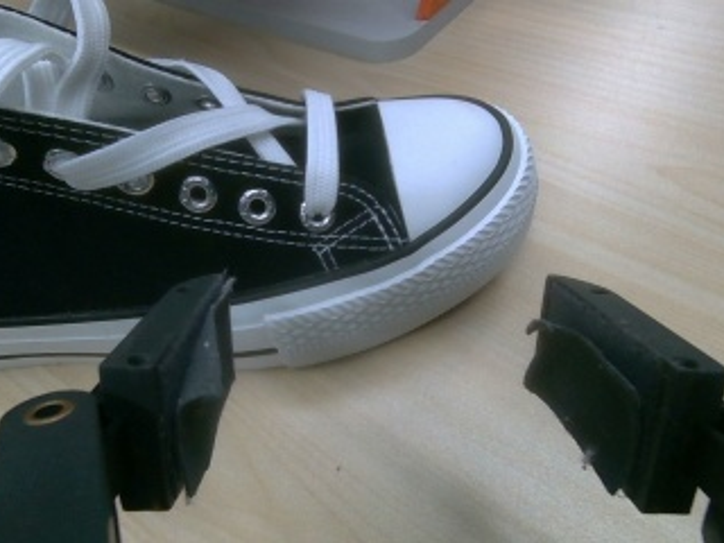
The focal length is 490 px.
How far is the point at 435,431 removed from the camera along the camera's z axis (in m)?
0.15

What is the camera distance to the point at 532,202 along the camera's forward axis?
0.16 m

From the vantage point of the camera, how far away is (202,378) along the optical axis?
0.08m

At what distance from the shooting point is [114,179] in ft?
0.40

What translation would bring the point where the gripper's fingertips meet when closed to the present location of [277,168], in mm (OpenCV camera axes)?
(-27, -37, 23)

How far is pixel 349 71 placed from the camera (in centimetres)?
26.6

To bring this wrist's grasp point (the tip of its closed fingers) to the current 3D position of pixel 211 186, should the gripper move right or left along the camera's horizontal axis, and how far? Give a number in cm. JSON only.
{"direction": "left", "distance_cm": 4.5}

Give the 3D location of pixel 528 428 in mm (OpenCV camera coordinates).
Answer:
(49, 47, 149)

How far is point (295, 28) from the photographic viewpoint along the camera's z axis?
11.30 inches

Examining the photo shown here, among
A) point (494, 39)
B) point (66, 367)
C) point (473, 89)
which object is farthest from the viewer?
point (494, 39)

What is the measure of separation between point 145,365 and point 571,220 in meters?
0.17

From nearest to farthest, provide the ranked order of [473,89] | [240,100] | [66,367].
[240,100] < [66,367] < [473,89]

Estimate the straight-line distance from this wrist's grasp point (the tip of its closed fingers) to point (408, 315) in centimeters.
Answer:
4.1

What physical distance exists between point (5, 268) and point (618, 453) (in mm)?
154

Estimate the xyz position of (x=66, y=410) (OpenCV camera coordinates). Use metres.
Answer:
(-0.038, 0.018, 0.061)

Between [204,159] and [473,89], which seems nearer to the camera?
[204,159]

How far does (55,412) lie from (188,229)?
81 mm

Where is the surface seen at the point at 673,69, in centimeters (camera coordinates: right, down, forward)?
(15.2, -9.9, 24.8)

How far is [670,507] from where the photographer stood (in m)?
0.07

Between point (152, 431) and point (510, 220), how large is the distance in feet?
0.40

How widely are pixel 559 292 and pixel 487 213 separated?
0.06 metres

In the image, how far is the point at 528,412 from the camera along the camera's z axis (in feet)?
0.50

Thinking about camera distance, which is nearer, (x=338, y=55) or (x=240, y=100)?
(x=240, y=100)

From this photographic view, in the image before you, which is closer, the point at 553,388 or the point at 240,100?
the point at 553,388

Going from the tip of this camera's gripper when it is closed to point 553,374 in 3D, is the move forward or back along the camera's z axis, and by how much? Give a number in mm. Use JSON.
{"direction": "back", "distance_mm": 18}

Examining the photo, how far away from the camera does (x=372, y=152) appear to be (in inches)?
5.83

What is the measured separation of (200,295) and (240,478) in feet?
0.27
